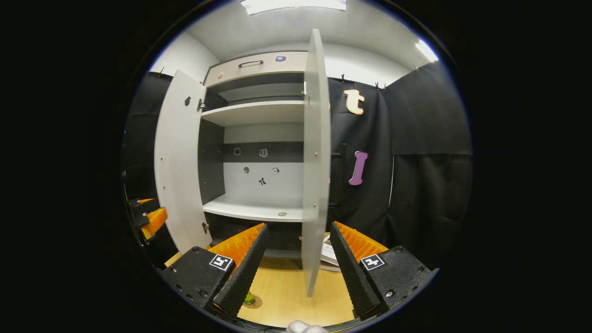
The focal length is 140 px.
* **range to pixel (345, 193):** 101 centimetres.
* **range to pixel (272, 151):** 71 centimetres.
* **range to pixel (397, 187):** 93 centimetres.
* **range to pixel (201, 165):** 52 centimetres.
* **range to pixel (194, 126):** 42 centimetres.
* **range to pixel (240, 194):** 76 centimetres.
